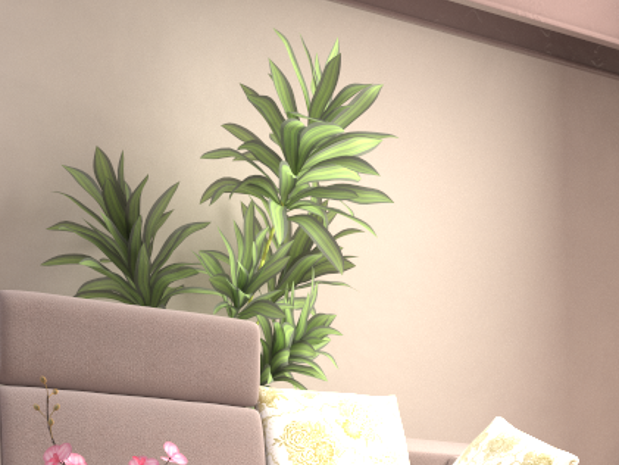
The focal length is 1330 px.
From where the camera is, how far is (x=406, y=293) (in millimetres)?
5474

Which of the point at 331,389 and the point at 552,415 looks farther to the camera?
the point at 552,415

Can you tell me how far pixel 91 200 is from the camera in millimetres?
4964

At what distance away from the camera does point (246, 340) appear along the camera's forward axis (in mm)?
4237

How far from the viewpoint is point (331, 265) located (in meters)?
4.95

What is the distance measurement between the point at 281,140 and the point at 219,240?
0.76 meters

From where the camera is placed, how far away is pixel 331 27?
5276 mm

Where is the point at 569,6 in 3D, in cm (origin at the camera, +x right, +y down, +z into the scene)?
(89, -74, 484)

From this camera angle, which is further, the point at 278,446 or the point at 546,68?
the point at 546,68

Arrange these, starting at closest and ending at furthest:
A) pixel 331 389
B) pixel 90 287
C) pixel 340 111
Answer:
1. pixel 340 111
2. pixel 90 287
3. pixel 331 389

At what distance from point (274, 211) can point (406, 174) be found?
112 centimetres

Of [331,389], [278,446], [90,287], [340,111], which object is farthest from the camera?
[331,389]

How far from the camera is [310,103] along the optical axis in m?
4.56

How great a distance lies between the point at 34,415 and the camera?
3.87 metres

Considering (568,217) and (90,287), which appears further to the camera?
(568,217)

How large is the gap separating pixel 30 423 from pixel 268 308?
0.92 metres

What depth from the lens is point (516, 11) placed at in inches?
186

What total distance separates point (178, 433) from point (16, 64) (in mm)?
1464

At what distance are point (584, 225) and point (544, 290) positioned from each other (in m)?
0.32

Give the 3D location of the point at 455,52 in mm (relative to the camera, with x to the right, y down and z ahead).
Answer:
(566, -664, 5482)

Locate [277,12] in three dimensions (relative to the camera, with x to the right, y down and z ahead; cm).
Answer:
(-10, -74, 519)

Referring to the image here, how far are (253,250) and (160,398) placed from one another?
1.85ft

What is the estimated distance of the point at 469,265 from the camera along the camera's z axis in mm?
5578
